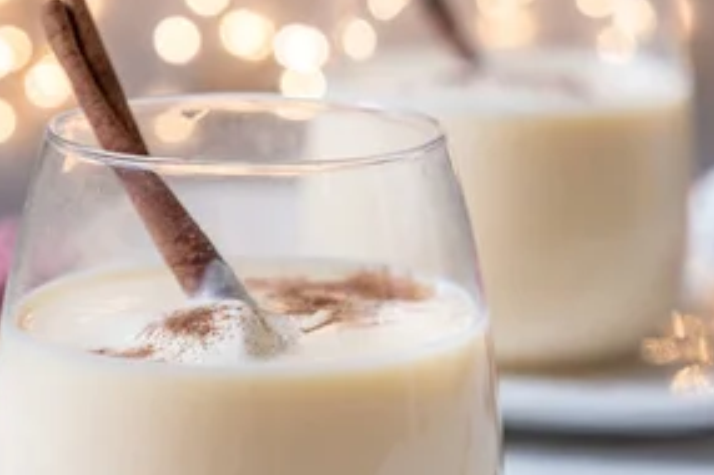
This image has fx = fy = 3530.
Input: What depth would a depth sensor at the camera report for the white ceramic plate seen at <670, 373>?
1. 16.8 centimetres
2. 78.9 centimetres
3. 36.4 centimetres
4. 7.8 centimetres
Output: 2
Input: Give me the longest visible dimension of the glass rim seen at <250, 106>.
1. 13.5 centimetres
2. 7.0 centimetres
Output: 2
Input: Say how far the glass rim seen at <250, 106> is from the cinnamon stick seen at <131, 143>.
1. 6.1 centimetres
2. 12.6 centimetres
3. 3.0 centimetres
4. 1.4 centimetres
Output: 3
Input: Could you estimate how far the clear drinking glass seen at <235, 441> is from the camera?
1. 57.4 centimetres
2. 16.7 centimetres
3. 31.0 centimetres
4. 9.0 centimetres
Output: 1
